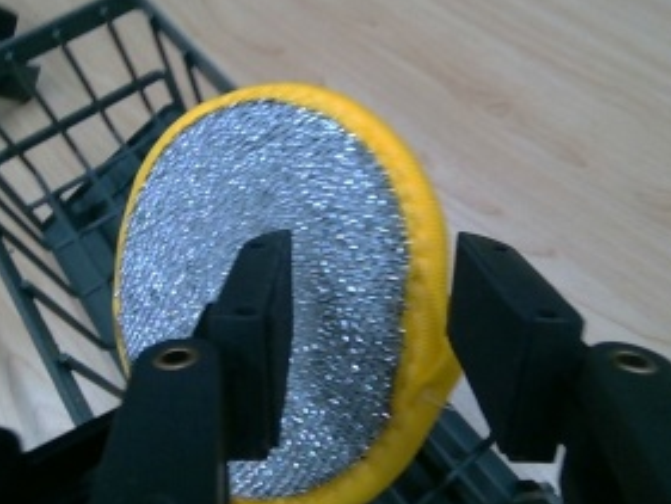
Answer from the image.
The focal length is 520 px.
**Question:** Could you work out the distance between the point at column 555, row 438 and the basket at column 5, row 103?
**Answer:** 36.3 cm

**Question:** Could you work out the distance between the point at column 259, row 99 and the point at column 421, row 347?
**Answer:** 7.7 cm

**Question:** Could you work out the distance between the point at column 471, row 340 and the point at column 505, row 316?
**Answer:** 1.2 cm

